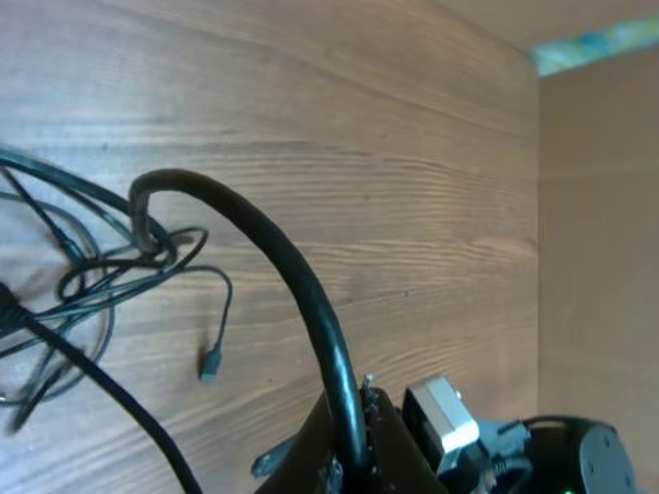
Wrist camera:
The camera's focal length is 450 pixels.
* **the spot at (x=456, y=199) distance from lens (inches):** 28.8
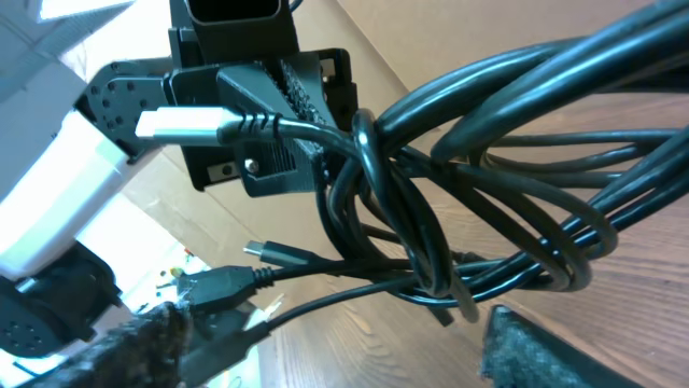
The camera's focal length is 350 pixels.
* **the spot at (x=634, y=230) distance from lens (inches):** 15.5
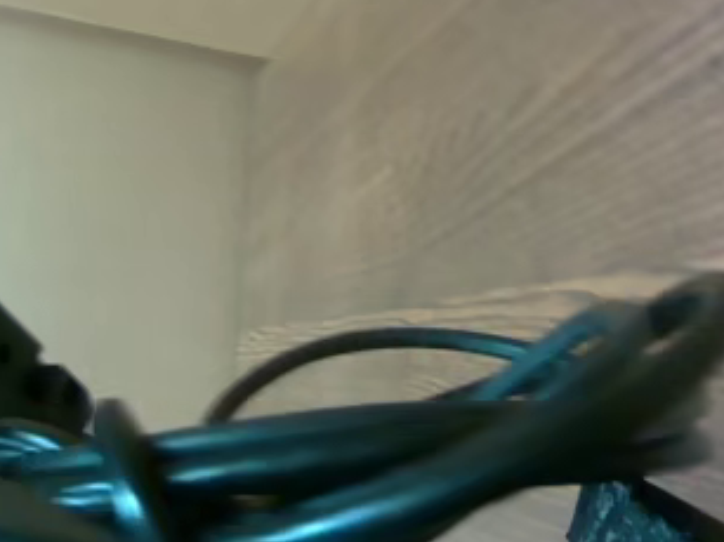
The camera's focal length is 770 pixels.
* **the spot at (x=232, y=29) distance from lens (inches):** 38.1
